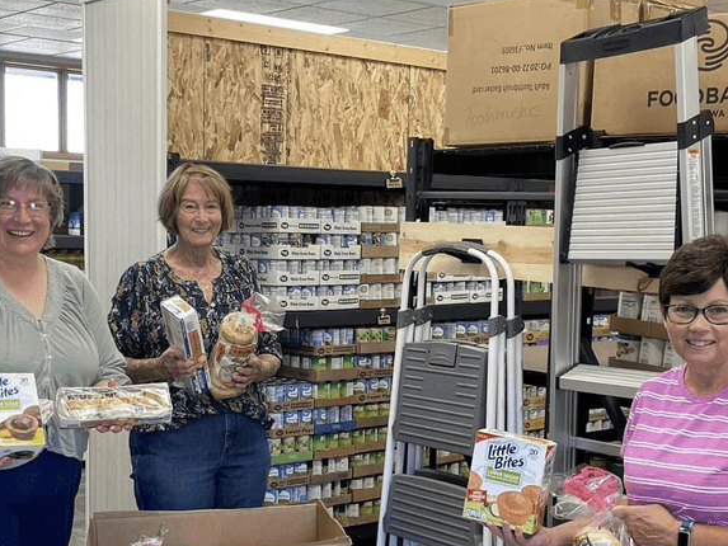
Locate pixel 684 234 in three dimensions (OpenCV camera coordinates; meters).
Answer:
(0.64, -0.08, 2.23)

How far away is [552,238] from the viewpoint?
2.58 metres

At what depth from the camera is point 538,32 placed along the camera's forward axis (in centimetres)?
276

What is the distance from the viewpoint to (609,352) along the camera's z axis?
9.09 feet

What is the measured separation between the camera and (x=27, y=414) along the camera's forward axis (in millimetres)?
2385

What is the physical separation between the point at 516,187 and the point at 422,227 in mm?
2350

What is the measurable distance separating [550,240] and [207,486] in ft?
3.81

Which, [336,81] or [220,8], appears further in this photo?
[220,8]

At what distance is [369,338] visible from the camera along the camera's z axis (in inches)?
196

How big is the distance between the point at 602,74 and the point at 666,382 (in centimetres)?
87

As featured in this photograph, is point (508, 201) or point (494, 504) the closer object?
point (494, 504)

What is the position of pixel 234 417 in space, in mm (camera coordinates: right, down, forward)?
(-356, 397, 2982)

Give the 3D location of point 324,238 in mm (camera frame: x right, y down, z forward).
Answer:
(-173, -149, 4835)

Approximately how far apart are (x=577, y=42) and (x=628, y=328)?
0.68 meters

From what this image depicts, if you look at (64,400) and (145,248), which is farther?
(145,248)

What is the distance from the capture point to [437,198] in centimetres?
301

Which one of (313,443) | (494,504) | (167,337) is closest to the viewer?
(494,504)

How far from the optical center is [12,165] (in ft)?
8.54

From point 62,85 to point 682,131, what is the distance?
13443 mm

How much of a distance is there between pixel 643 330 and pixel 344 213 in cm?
248

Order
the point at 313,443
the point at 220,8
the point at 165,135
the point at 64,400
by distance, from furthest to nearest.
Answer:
the point at 220,8
the point at 313,443
the point at 165,135
the point at 64,400

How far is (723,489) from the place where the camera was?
6.22ft

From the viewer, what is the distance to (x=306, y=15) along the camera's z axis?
10733mm
